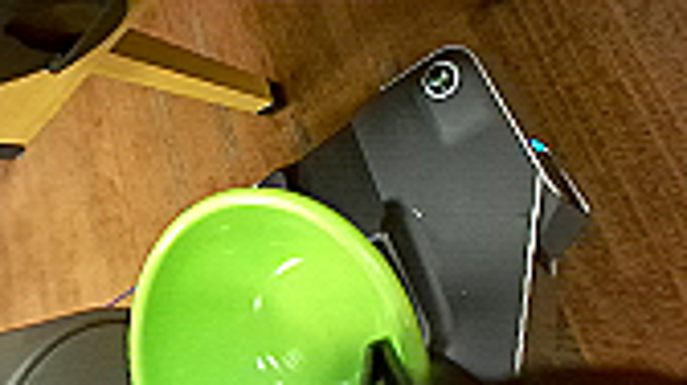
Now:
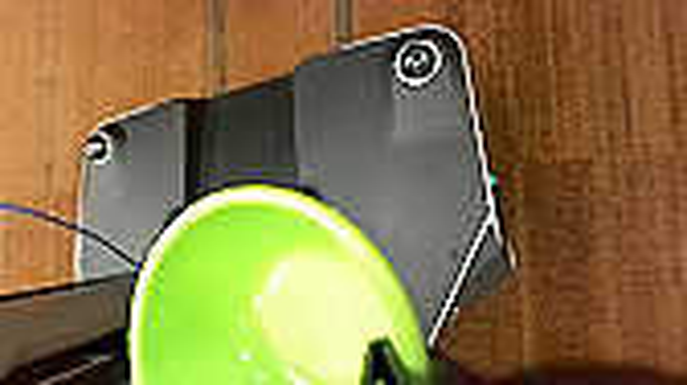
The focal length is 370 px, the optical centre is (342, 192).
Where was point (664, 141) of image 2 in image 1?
out of view
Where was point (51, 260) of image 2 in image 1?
out of view
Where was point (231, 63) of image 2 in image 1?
hidden
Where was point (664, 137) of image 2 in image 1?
out of view
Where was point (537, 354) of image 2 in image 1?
out of view
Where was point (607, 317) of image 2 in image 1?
out of view
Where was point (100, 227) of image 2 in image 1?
out of view
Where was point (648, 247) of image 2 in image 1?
out of view
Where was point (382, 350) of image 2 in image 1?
on the gripper
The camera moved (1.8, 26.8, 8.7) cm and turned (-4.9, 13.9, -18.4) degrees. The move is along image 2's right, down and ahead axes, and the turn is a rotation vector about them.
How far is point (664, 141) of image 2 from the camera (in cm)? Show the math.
Same point in image 1: out of view, so can't triangulate
Estimated depth ≈ 58.3 cm
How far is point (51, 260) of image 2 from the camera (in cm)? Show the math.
Same point in image 1: out of view, so can't triangulate
Estimated depth ≈ 105.2 cm
